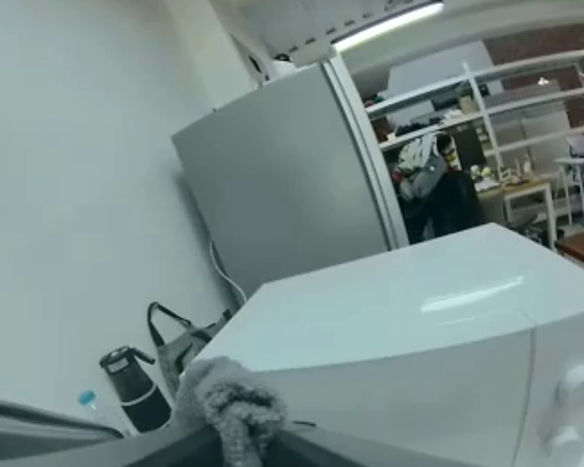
is the grey cloth located at (241, 442) further away than 33 mm from cam
Yes or no?
Yes.
Please report the distance between the lens and point (313, 44).
It's 3158 mm away.
Of point (96, 408) and point (117, 405), which lies nearer to the camera?
Point (96, 408) is nearer.
